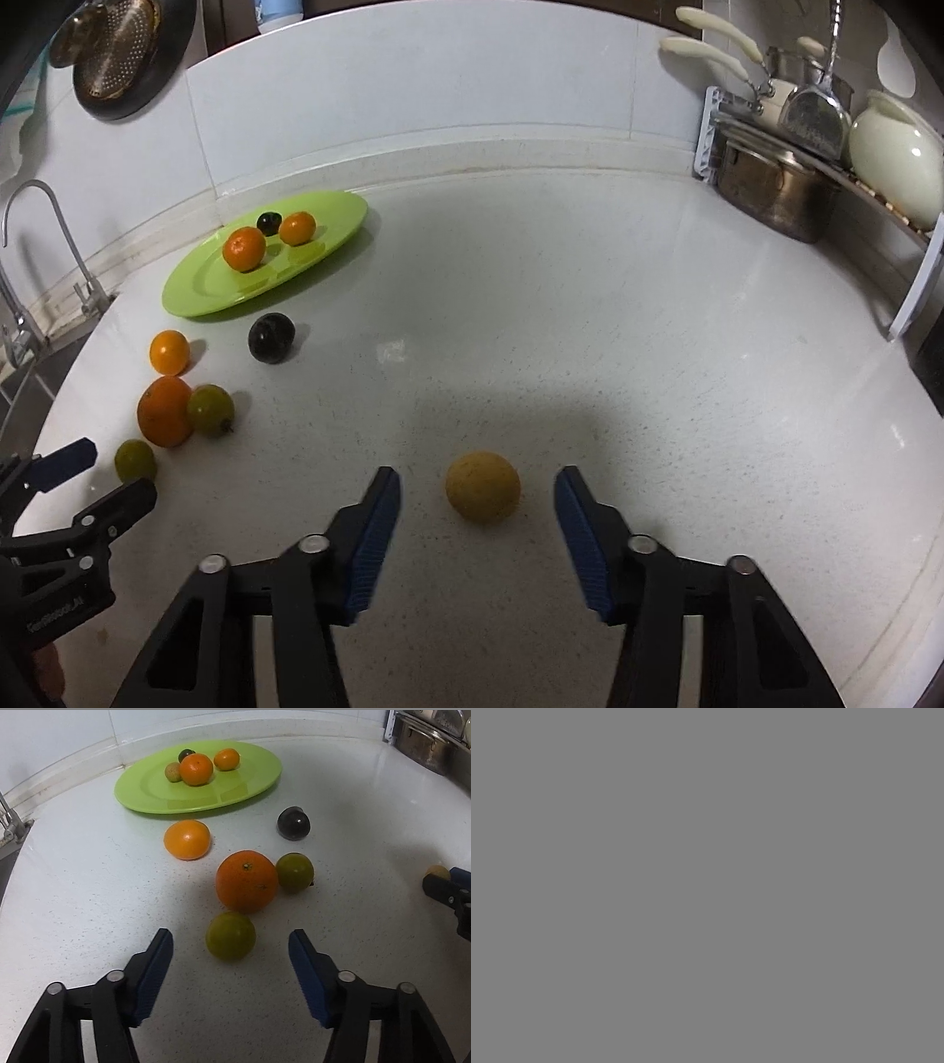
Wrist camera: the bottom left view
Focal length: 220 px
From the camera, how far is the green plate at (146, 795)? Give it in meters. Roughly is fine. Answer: Depth: 0.23 m.
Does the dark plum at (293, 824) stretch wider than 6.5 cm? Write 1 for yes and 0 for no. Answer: 0
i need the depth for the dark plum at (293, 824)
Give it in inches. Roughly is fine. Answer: Depth: 7 in.
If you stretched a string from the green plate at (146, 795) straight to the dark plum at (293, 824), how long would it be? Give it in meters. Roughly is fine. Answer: That's roughly 0.17 m.
